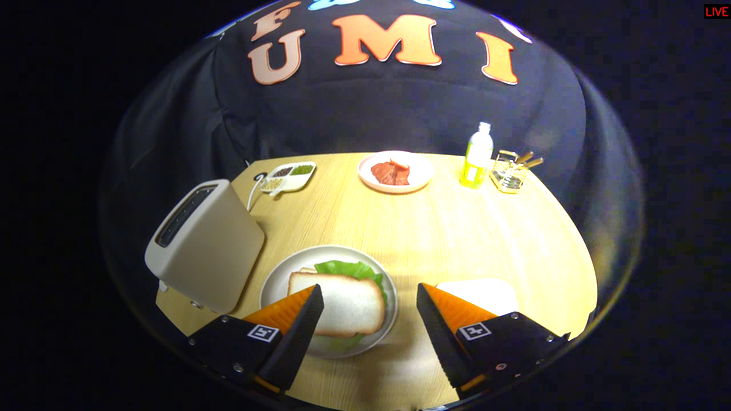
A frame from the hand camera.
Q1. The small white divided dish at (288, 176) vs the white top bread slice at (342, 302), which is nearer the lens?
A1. The white top bread slice.

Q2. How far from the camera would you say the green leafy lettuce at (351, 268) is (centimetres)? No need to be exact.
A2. 27 cm.

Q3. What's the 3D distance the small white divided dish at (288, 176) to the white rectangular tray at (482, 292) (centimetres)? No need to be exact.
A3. 57 cm.

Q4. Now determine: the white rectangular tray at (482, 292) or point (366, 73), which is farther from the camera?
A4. Point (366, 73).

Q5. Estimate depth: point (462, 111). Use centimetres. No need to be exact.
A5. 51 cm.

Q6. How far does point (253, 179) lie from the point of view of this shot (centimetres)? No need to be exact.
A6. 56 cm.

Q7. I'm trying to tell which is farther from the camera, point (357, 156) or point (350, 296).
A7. Point (357, 156).

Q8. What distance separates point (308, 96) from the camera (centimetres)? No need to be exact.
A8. 57 cm.

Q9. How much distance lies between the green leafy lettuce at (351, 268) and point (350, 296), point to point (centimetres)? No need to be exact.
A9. 6 cm.

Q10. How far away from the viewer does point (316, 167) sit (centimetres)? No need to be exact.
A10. 58 cm.

